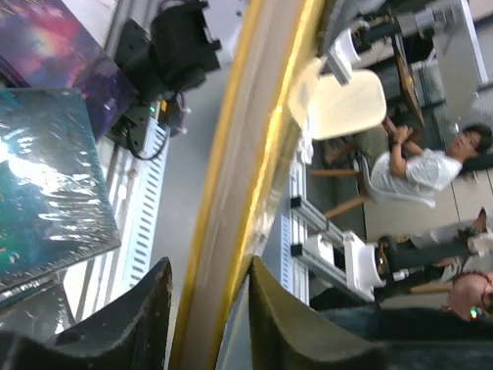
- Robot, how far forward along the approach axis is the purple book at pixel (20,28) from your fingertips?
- about 286 mm
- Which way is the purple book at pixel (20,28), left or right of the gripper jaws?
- left
